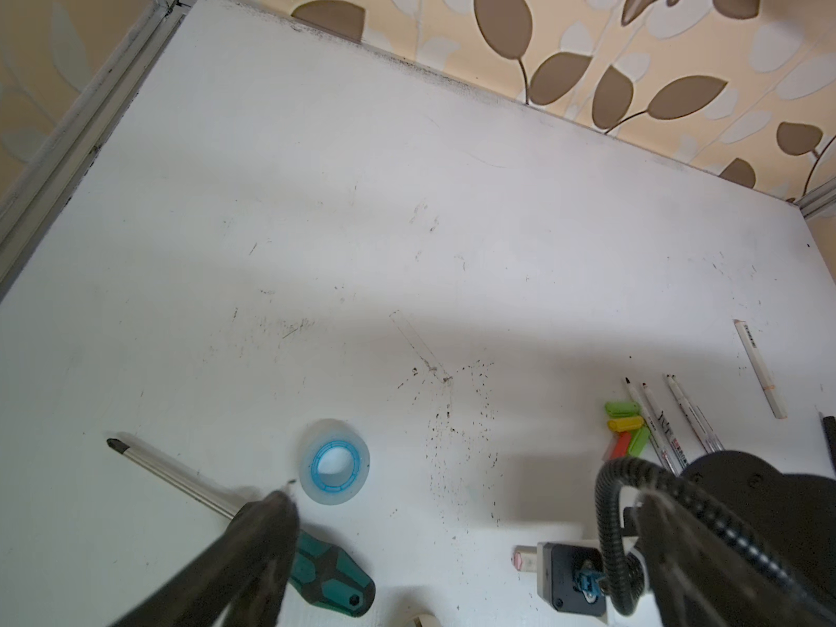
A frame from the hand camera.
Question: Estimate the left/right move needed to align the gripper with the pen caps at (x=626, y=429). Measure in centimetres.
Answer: Should be 17.4cm right.

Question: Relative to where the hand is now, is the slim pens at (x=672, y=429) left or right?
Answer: The answer is right.

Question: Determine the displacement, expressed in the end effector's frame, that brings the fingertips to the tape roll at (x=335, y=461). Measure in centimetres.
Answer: Shift 10.7cm left, 14.0cm down and 14.3cm forward.

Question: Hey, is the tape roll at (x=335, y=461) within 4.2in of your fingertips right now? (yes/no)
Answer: No

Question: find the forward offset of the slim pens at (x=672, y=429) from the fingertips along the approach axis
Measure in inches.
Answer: 9.6in ahead.

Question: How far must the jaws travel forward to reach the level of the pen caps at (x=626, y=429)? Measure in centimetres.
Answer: Estimated 22.3cm.

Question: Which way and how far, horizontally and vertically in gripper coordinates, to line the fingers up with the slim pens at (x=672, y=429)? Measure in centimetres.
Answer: You'd move 24.1cm right and 20.9cm down.

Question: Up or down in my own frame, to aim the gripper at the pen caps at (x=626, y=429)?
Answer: Go down.

